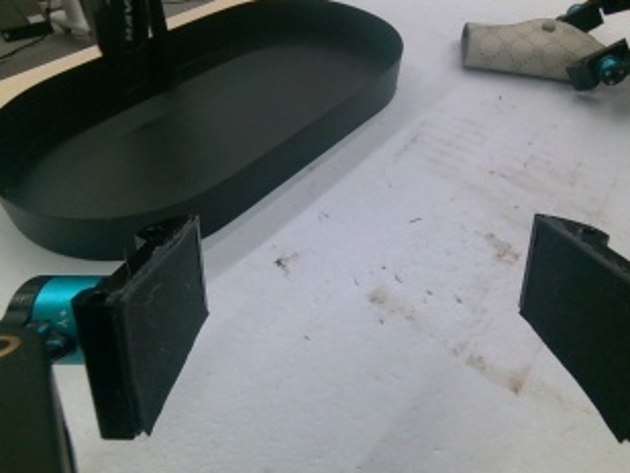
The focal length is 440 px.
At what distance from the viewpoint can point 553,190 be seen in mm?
265

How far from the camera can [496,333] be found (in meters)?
0.198

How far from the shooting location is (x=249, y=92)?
32.7cm

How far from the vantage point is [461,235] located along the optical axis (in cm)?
23.8

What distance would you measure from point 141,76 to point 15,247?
6.02 inches

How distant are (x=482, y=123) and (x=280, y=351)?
0.223 m

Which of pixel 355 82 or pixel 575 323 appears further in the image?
pixel 355 82

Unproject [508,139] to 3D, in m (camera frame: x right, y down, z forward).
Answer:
(0.133, -0.066, 0.299)

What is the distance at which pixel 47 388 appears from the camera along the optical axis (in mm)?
57

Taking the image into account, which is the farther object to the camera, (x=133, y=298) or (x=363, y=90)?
(x=363, y=90)

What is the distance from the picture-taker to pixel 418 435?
6.62 inches

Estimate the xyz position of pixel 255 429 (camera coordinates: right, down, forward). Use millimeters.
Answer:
(-22, 73, 168)

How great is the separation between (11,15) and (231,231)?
1992 mm

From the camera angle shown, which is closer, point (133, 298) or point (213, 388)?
point (133, 298)

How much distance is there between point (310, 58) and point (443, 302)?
24.7 cm

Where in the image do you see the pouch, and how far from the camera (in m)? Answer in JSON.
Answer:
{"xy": [527, 45], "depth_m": 0.343}

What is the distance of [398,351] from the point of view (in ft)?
0.627

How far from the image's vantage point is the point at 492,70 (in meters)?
0.366
